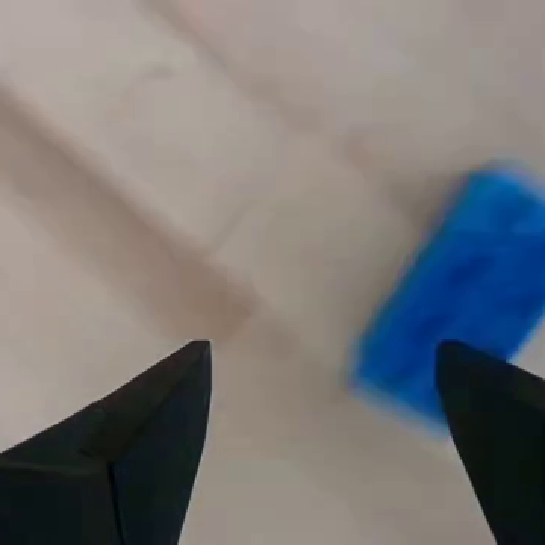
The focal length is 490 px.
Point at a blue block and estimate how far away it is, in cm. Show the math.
Position in the image: (480, 295)
Edge pixels: (415, 260), (527, 337)
Size in pixels = √((527 − 415)² + (337 − 260)²) = 136 px
Physical size ≈ 3.4 cm
Distance from the camera = focal length × physical size ÷ size in pixels = 490 × 3.4 ÷ 136 = 12.2 cm
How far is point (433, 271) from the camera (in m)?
0.119
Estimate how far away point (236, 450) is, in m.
0.151
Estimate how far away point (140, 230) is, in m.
0.139
